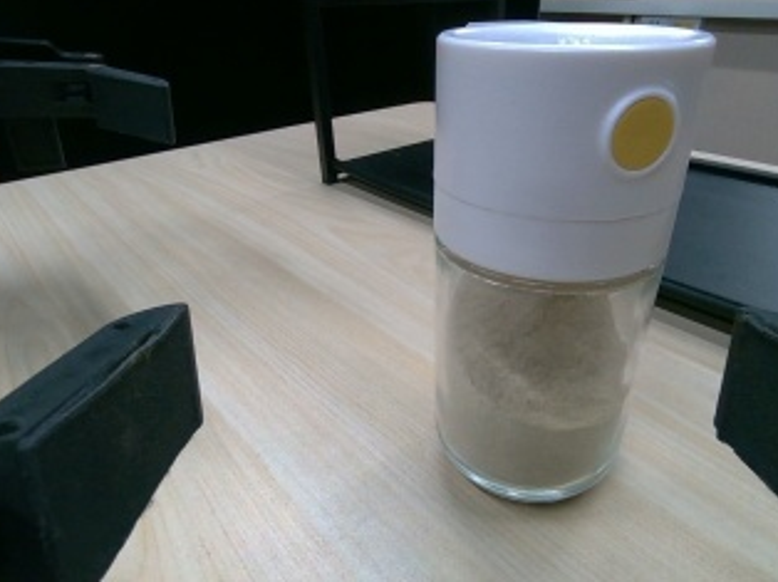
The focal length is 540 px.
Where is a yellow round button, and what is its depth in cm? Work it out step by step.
Location: (640, 137)
Edges: (641, 100), (641, 169)
Span in pixels = 169 - 100 = 69 px
Real span: about 1.4 cm
Depth = focal length * real span / span in pixels = 540 * 1.4 / 69 = 11.0 cm
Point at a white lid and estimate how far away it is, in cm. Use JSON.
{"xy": [568, 95], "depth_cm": 10.6}
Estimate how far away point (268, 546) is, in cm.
16.3
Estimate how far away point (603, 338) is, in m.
0.14
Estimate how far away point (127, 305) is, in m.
0.29
